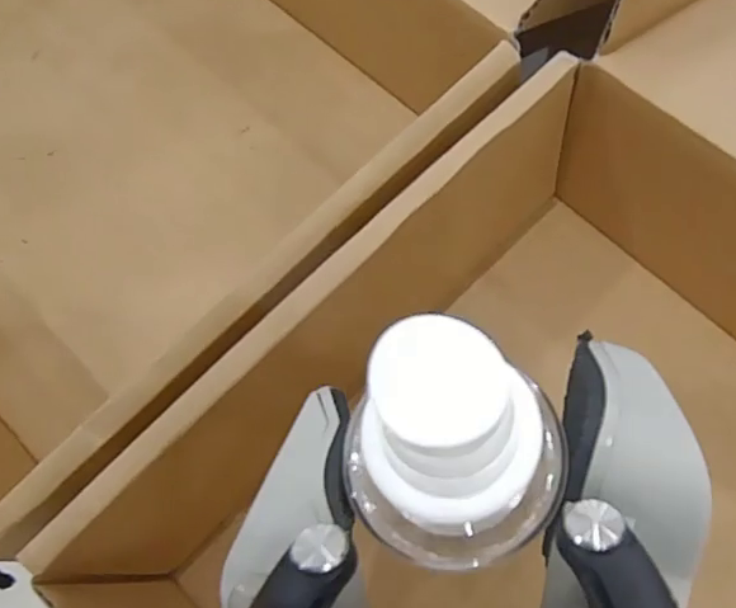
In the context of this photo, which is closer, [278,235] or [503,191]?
[503,191]

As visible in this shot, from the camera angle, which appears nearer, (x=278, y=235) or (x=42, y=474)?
(x=42, y=474)

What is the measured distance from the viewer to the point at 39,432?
0.790ft

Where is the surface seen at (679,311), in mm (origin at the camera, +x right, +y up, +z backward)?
(114, -1, -214)

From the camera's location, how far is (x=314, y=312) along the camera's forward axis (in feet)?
0.569

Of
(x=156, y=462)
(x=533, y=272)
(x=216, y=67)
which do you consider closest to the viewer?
(x=156, y=462)

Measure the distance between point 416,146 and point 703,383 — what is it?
0.130m

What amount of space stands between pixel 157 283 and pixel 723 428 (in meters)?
0.222

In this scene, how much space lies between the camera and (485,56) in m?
0.209

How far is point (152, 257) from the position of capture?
0.263 m

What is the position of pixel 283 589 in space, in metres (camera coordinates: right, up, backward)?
(-0.012, -0.038, -0.080)

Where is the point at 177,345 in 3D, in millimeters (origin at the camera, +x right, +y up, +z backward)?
(-53, -12, -176)

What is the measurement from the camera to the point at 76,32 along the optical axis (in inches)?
12.52

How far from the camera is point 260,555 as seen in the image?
0.300 ft

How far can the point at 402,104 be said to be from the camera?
271 mm

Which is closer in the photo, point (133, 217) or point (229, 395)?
point (229, 395)

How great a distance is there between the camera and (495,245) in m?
0.229

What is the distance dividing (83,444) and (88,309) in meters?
0.101

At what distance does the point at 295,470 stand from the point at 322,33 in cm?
23.3

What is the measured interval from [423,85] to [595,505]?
0.202 meters

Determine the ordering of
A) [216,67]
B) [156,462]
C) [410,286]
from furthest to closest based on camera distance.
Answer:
[216,67] > [410,286] > [156,462]

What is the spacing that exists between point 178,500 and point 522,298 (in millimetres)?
135

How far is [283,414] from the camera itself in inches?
7.75
